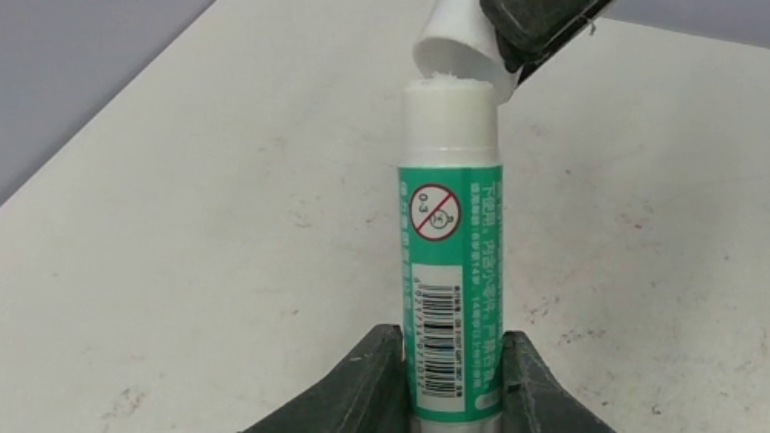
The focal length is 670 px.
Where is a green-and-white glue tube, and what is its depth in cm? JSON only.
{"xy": [451, 172], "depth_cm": 11.2}
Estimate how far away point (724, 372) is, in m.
0.425
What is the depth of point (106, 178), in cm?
54.3
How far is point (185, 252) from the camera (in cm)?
49.5
